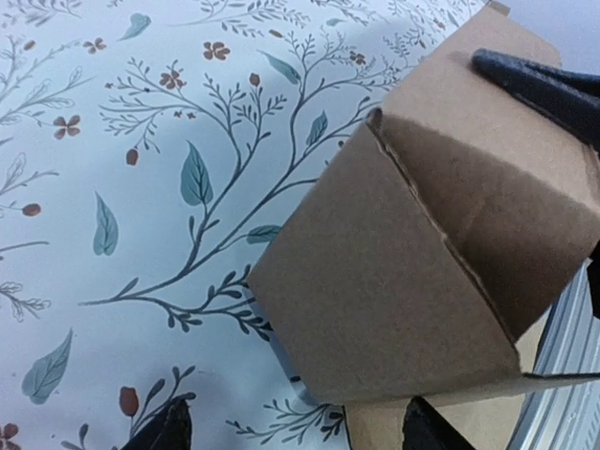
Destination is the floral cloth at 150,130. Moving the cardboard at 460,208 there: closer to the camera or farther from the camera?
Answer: Farther.
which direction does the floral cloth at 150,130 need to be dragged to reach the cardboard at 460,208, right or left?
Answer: Right.
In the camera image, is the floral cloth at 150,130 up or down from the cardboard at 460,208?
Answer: Up.
